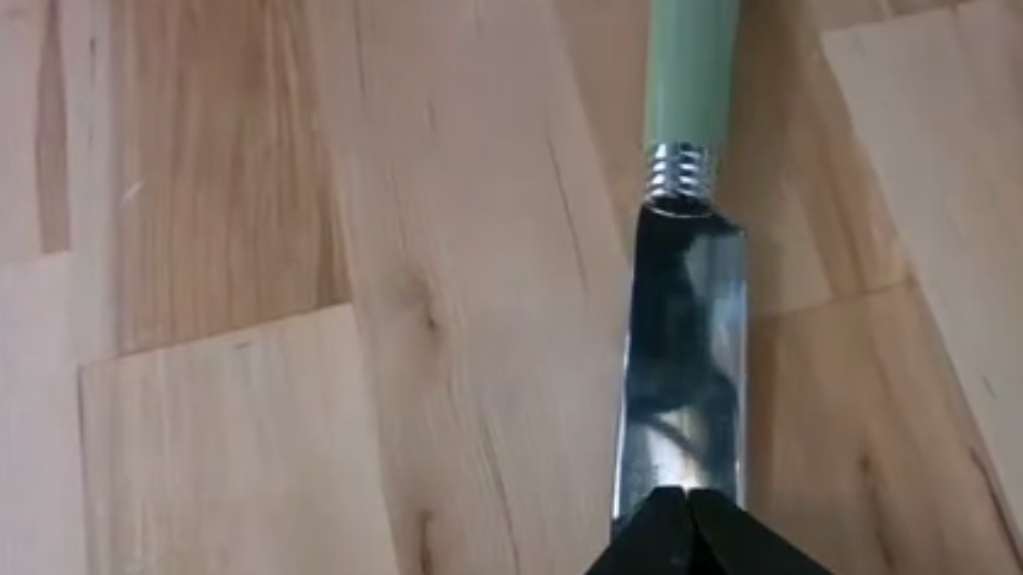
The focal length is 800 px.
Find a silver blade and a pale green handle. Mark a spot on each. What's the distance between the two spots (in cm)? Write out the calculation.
Silver blade: pixel (681, 360), depth ~ 10.8 cm
Pale green handle: pixel (693, 45), depth ~ 11.6 cm
Difference in the image plane ~ 4.7 cm
Depth difference = 11.6 - 10.8 = 0.8 cm
Total distance = sqrt(difference in the image plane**2 + depth difference**2) = sqrt(4.7**2 + 0.8**2) = 4.8 cm
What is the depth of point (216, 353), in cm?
11.0
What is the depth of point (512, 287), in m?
0.113
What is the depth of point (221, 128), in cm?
12.0
